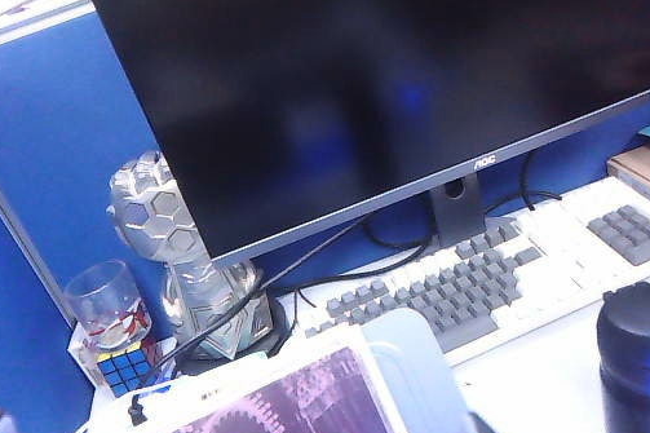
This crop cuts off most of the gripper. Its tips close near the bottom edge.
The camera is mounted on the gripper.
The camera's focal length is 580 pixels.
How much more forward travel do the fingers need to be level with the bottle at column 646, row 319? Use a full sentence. The remaining forward travel before the fingers are even with the bottle at column 646, row 319 is 19.0cm.
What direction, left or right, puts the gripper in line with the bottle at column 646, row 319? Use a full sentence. To grasp the bottle at column 646, row 319, the jaws have to slide right.
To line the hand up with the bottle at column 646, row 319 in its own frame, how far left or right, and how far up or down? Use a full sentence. To center the bottle at column 646, row 319 on the tool axis, the gripper moves 20.6cm right and 14.7cm down.
